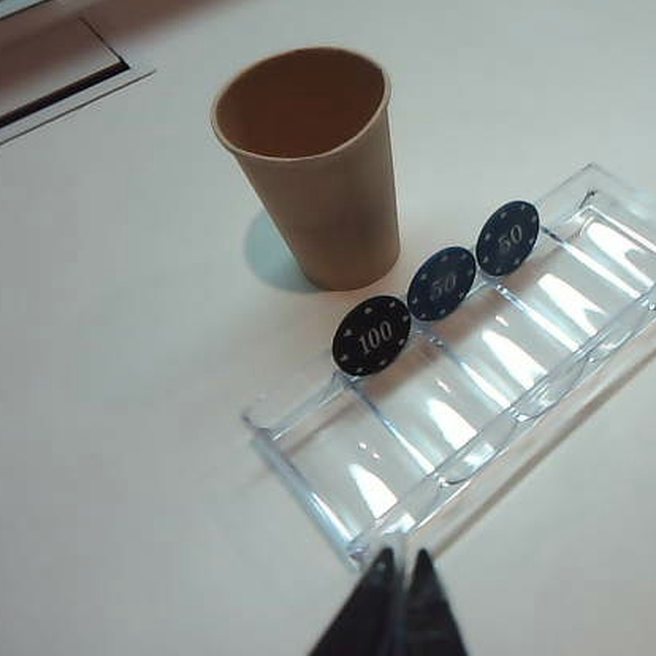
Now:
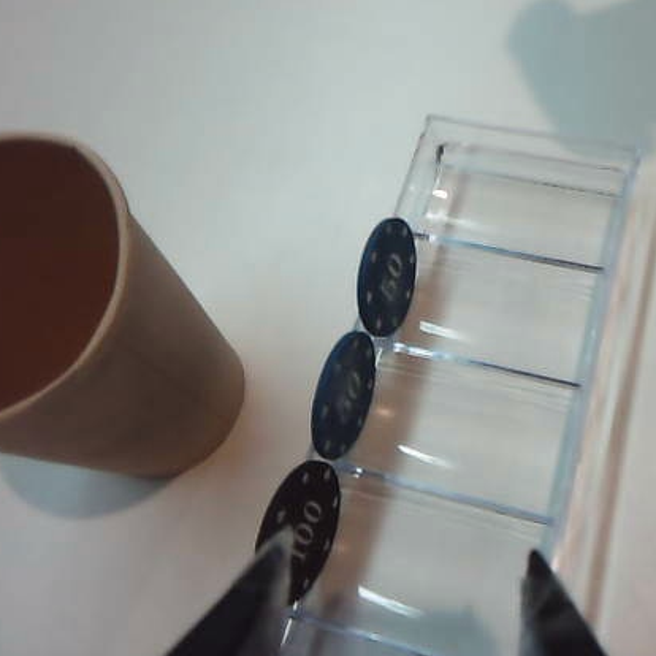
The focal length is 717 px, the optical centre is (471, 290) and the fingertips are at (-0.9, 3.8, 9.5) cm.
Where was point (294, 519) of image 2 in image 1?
[373, 322]
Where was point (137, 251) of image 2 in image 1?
[379, 124]
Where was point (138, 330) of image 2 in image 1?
[357, 164]
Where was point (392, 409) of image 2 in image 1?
[468, 318]
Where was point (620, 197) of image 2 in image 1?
out of view
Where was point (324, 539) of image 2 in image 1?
[383, 357]
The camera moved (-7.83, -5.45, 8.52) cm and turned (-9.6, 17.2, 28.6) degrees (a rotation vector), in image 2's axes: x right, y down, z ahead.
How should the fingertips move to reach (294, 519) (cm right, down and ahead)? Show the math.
Same point in image 1: (373, 322)
Lens distortion: small
Without the rotation = (373, 322) rotated by (9.6, -17.2, -28.6) degrees = (146, 307)
Parallax in y = 307 - 519 = -212 px
Pixels from centre = 307 - 290 = 17 px
Depth = (focal length * move down - pixels from centre * move ahead) / parallax = (717 * (-5.45) - 17 * 8.52) / (-212) = (-3907.65 - 144.84) / (-212) = -4052.49 / (-212) = 19.1 cm
Right of the camera = (x - centre x) * depth / focal length = (294 - 471) * 19.1 / 717 = -4.7 cm
Down from the camera = (y - centre y) * depth / focal length = (519 - 290) * 19.1 / 717 = 6.1 cm
Offset = (right, down, depth) - fingertips = (-4.7, 6.1, 19.1) - (-0.9, 3.8, 9.5) = (-3.8, 2.3, 9.6) cm
Between the fingers? no
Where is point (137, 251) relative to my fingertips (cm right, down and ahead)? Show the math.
Same point in image 1: (379, 124)
Lens distortion: small
Without the rotation = (379, 124) rotated by (9.6, -17.2, -28.6) degrees = (26, 105)
Parallax in y = 105 - 251 = -146 px
Pixels from centre = 105 - 290 = -185 px
Depth = (focal length * move down - pixels from centre * move ahead) / parallax = (717 * (-5.45) - (-185) * 8.52) / (-146) = (-3907.65 - (-1576.2)) / (-146) = -2331.45 / (-146) = 16.0 cm
Right of the camera = (x - centre x) * depth / focal length = (137 - 471) * 16.0 / 717 = -7.5 cm
Down from the camera = (y - centre y) * depth / focal length = (251 - 290) * 16.0 / 717 = -0.9 cm
Offset = (right, down, depth) - fingertips = (-7.5, -0.9, 16.0) - (-0.9, 3.8, 9.5) = (-6.6, -4.7, 6.5) cm
Between the fingers? no
